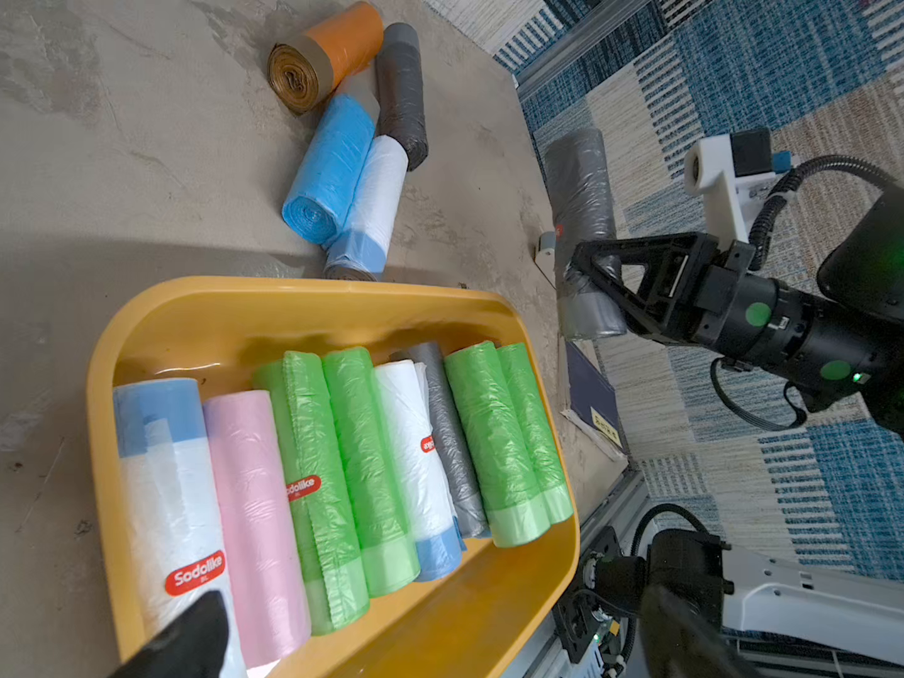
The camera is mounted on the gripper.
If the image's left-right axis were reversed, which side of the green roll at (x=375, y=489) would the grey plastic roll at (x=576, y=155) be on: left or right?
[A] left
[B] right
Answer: [A]
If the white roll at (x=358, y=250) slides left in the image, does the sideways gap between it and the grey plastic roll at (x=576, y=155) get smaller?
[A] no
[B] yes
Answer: [A]
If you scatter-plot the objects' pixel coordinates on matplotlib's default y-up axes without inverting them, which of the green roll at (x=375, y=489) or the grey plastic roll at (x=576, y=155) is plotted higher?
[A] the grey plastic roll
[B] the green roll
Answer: [B]
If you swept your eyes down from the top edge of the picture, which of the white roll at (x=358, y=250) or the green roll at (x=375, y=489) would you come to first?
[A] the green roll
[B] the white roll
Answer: [B]
